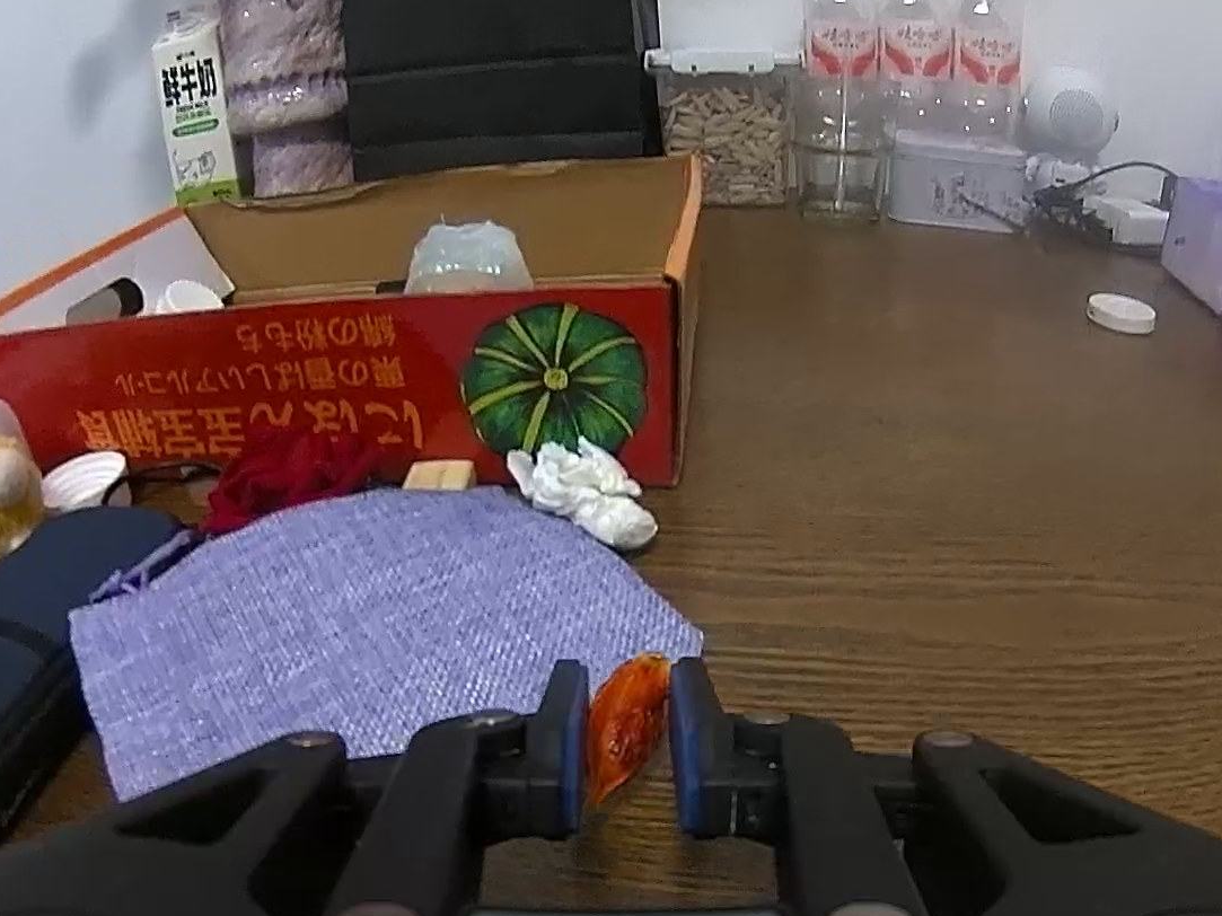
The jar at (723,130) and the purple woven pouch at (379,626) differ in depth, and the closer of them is the purple woven pouch.
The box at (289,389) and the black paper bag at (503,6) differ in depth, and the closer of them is the box.
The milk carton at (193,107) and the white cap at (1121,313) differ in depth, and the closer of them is the white cap.
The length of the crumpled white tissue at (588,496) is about 0.05 meters.
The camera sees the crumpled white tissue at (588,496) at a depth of 0.24 meters.
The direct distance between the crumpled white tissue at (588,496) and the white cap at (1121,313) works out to 0.35 meters.
